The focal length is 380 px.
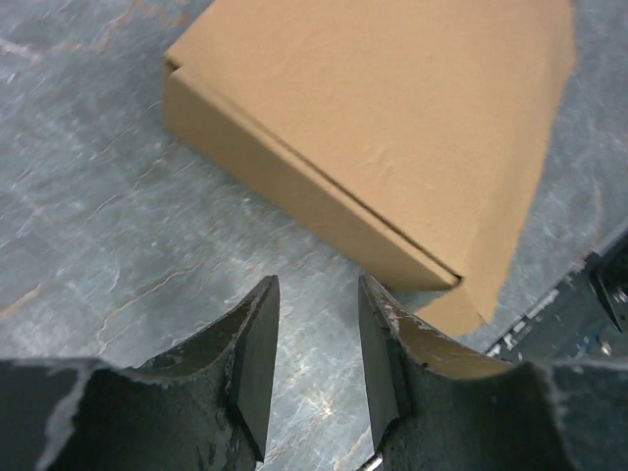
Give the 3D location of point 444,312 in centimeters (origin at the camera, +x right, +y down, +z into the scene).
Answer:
(7.3, 4.6, 22.6)

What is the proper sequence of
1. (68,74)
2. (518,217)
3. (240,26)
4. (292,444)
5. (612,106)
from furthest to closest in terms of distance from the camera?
(612,106) → (518,217) → (292,444) → (68,74) → (240,26)

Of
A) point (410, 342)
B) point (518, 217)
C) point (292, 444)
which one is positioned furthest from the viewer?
point (518, 217)

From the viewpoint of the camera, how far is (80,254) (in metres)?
0.19

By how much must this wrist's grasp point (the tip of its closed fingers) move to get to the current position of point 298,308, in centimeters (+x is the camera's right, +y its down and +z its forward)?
(-1.1, 2.6, 8.6)

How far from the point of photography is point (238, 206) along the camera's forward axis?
0.23m

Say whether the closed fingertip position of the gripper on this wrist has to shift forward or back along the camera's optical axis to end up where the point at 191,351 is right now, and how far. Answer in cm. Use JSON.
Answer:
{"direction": "back", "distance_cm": 6.9}

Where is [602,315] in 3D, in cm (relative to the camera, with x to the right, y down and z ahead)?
(27.4, 7.8, 36.6)

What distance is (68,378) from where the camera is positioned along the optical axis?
33 mm

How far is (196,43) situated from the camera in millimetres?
166

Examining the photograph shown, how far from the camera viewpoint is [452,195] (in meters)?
0.21

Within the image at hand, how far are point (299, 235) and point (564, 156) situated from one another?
1.001 feet

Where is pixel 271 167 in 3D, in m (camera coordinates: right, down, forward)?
(-0.025, -0.034, 0.194)

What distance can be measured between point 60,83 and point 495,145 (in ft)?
0.81

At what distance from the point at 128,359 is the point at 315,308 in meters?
0.11

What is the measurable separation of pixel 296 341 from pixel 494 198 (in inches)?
5.82

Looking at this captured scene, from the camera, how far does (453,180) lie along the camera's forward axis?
217 millimetres

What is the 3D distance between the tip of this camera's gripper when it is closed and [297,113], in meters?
0.08

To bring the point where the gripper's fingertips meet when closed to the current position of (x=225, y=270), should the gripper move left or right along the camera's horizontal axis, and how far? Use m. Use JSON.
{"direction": "left", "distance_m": 0.052}

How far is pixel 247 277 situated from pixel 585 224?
13.74 inches

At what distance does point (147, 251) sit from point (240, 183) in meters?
0.07

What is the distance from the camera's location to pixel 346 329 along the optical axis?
24.8 cm

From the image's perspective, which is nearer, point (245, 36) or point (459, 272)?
point (245, 36)

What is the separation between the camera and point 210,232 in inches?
8.59

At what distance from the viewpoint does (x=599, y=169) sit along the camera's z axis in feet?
1.33

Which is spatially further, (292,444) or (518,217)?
(518,217)
